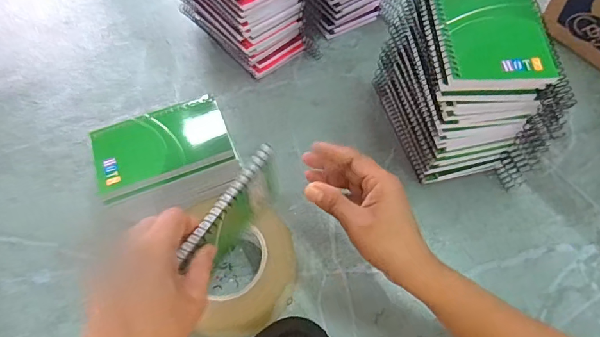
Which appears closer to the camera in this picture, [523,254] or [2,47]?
[523,254]

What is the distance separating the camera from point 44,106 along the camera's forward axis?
591 mm

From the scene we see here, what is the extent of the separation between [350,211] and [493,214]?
21.0 centimetres

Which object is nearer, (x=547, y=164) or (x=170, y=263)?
(x=170, y=263)

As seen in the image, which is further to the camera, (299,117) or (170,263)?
(299,117)

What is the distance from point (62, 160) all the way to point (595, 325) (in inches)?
23.83

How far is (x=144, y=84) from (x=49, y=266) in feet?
0.863

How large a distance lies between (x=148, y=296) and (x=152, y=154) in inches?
8.25

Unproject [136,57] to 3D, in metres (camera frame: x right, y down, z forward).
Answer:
(-0.237, -0.160, 0.637)

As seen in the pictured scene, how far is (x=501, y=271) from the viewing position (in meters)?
0.442

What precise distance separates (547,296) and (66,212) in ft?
1.721

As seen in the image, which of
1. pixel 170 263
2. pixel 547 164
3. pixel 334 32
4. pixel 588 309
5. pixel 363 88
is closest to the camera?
pixel 170 263

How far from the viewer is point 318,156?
1.274 feet

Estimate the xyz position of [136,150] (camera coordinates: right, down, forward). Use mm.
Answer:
(-162, -18, 438)

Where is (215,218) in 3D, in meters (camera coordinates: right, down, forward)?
(-0.061, 0.036, 0.319)

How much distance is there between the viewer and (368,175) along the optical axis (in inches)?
13.97

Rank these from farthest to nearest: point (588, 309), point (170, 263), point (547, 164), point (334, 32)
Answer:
1. point (334, 32)
2. point (547, 164)
3. point (588, 309)
4. point (170, 263)

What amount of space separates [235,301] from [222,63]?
1.153 feet

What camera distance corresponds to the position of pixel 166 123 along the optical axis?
0.454 meters

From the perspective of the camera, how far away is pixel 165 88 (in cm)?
60.0

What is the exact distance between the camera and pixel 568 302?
1.379 ft

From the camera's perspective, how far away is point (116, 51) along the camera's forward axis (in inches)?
25.48

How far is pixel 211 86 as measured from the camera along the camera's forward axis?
1.927 ft
